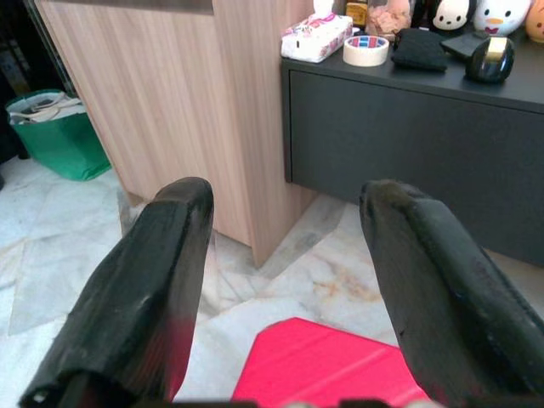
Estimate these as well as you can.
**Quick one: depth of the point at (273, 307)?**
Around 91.5 centimetres.

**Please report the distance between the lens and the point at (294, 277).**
Around 98.3 centimetres.

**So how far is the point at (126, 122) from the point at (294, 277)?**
Around 62.5 centimetres.

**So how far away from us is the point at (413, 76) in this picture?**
Around 64.4 centimetres.

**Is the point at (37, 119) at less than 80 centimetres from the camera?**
No.

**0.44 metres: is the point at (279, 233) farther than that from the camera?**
Yes.

